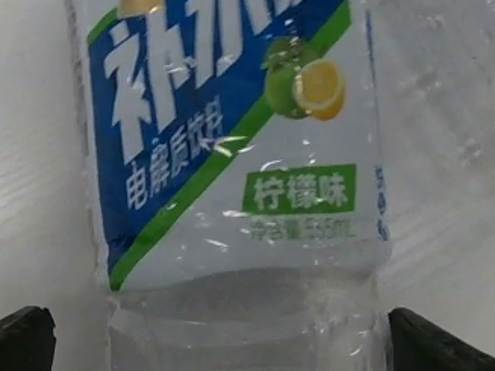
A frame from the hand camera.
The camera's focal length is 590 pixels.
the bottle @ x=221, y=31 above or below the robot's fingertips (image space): above
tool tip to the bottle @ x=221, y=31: 7.1 centimetres
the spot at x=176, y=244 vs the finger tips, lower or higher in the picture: higher
